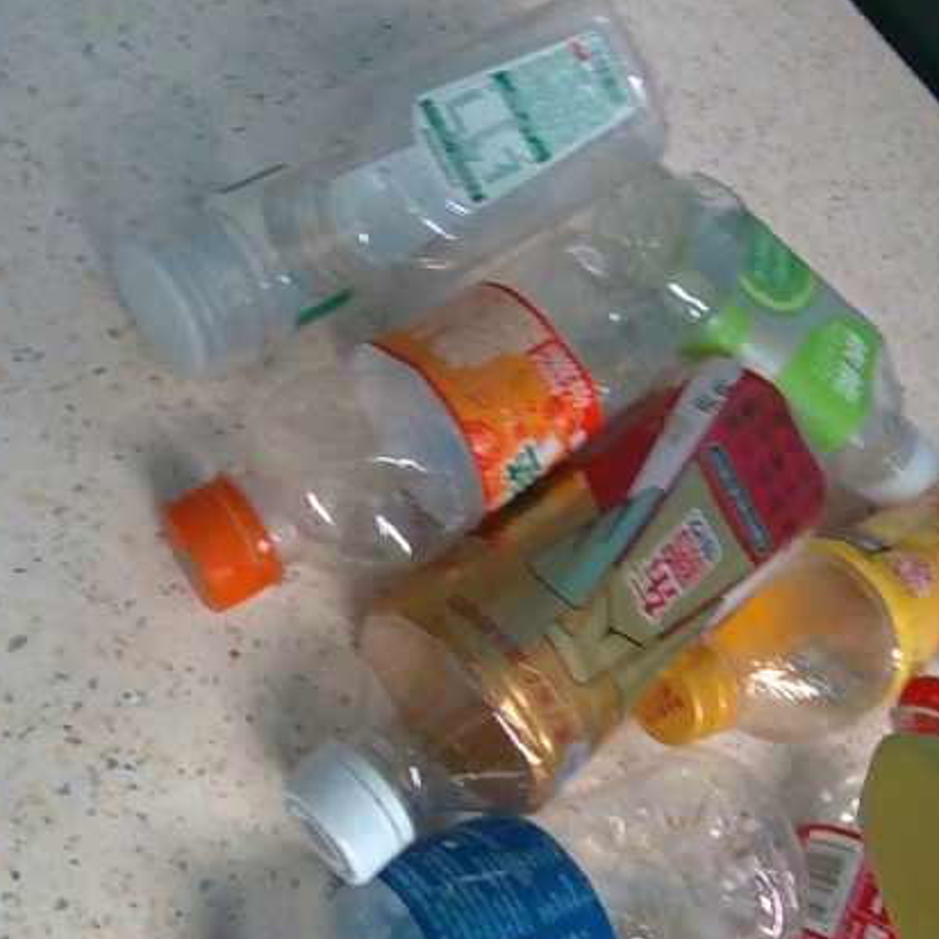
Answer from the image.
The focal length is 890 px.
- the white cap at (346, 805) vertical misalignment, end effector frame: Down: 3.5 inches.
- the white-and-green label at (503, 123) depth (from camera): 9.2 inches.
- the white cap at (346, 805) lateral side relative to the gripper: Left.
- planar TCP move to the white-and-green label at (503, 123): Right: 0.8 inches, then up: 1.7 inches.
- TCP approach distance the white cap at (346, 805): 2.9 inches.
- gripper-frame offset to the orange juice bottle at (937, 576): Right: 7.0 inches, then down: 4.1 inches, then forward: 7.4 inches.
